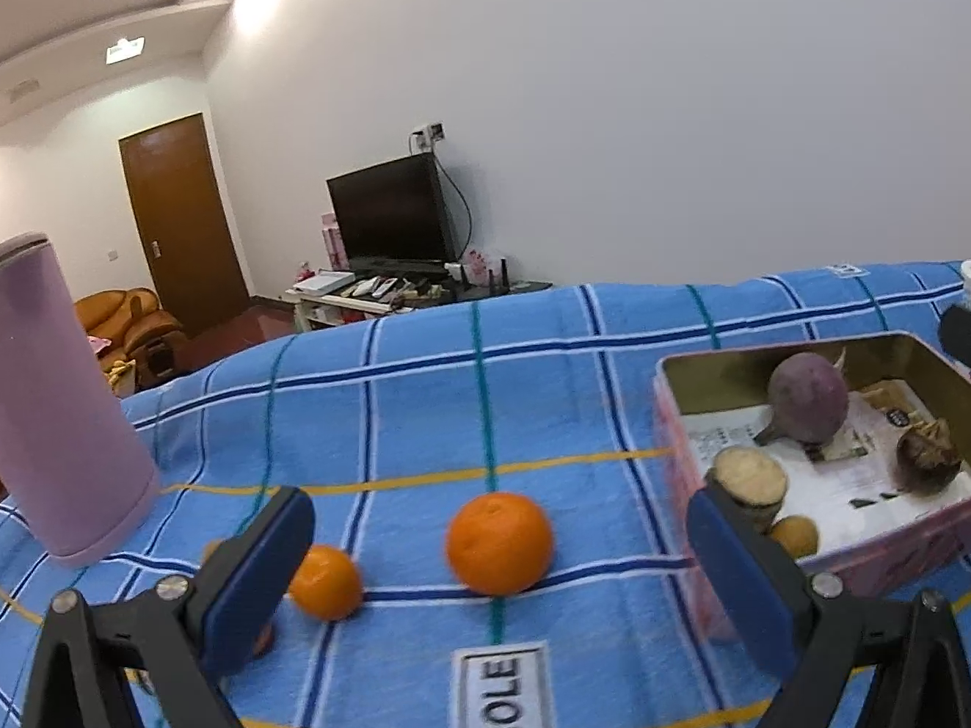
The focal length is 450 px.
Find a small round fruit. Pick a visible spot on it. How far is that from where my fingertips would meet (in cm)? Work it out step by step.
Where the fingertips would meet: pixel (498, 480), depth ≈ 13.1 cm
Small round fruit: pixel (501, 535), depth ≈ 17.2 cm
Forward = object depth − fingertip depth = 17.2 − 13.1 = 4.1 cm
Right of the fingertips ≈ 0.1 cm
Down from the fingertips ≈ 3.4 cm
Total distance = √(forward² + right² + down²) = √(4.1² + 0.1² + 3.4²) = 5.3 cm
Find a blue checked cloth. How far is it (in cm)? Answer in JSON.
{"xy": [395, 419], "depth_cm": 28.2}
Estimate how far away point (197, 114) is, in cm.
303.5
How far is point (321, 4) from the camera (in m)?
1.651
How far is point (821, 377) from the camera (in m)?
0.197
